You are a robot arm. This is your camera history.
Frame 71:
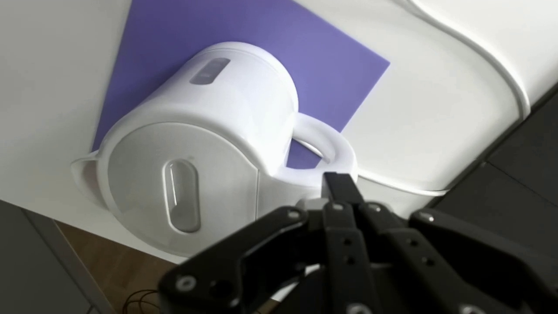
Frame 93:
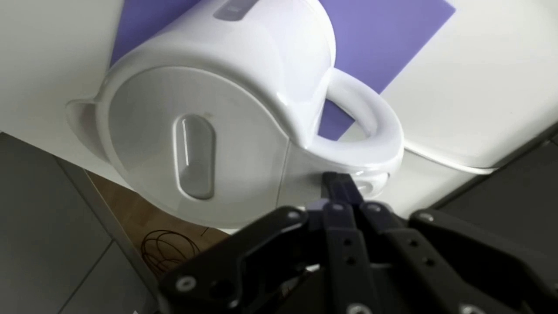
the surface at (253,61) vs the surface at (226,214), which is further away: The surface at (226,214)
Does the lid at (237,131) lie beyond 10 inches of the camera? No
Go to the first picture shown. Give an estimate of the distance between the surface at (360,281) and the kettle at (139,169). Approximately 6.5 inches
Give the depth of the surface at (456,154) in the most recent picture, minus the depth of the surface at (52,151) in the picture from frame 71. -2.9 inches
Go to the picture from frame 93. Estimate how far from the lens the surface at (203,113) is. Approximately 6.1 inches
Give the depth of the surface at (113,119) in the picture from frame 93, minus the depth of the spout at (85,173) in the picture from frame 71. -1.8 inches
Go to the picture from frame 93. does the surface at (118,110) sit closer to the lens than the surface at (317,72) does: Yes
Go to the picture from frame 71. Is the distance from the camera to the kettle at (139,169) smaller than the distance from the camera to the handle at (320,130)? Yes
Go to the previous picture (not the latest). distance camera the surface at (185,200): Approximately 8.3 inches
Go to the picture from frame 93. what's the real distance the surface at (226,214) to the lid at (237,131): Approximately 2.5 inches
